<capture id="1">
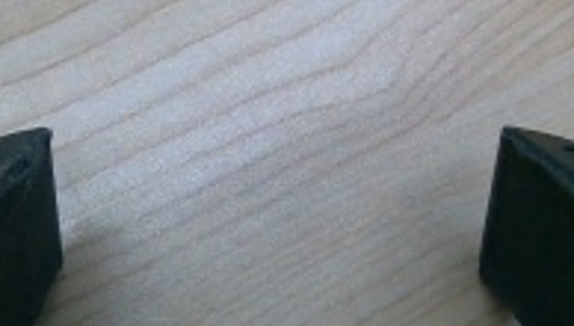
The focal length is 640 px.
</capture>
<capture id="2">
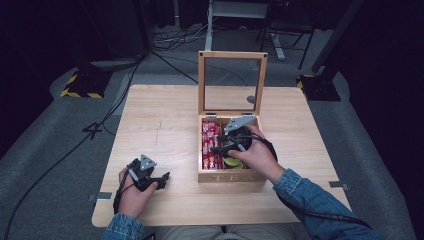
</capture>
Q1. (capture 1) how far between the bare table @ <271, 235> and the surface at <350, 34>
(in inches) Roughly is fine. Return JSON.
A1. {"value_in": 2}

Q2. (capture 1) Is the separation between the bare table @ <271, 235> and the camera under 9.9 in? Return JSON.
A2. {"value": true}

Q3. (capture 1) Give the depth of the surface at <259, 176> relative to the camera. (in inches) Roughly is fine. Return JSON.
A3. {"value_in": 4}

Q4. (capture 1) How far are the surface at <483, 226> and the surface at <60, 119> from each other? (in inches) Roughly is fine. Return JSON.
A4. {"value_in": 3}

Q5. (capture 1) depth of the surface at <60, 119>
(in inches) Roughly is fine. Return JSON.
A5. {"value_in": 4}

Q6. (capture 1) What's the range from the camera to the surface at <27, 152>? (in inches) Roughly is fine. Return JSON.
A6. {"value_in": 3}

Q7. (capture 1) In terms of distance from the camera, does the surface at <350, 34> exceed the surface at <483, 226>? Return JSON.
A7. {"value": true}

